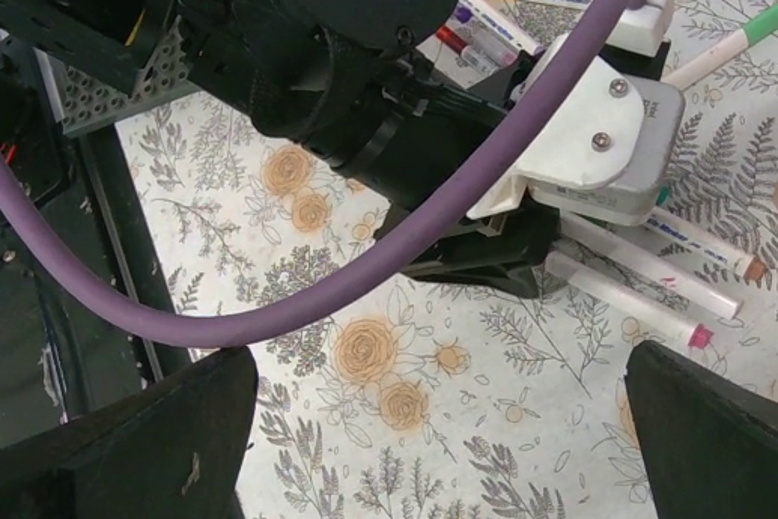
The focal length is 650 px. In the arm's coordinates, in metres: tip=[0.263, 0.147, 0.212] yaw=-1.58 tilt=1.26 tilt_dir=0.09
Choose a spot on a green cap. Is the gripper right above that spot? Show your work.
Green cap: at (768, 21)
Where the gripper would land: (569, 450)
Error right in the image ≈ 0.132 m
Error up in the image ≈ 0.234 m
Image right, in the arm's axes = (cos(yaw), sin(yaw)) = (cos(-1.58), sin(-1.58)) = (-0.009, -1.000)
Image up, in the arm's axes = (-sin(yaw), cos(yaw)) = (1.000, -0.009)
Move = error right × image right + error up × image up = 0.132 × (-0.009, -1.000) + 0.234 × (1.000, -0.009) = (0.233, -0.134) m
New position = tip + move = (0.263, 0.147) + (0.233, -0.134) = (0.496, 0.013) m
Distance to move = √(0.233² + (-0.134)²) = 0.269 m
Lined up (within 0.02 m)? 0.269 ≥ 0.02, so no
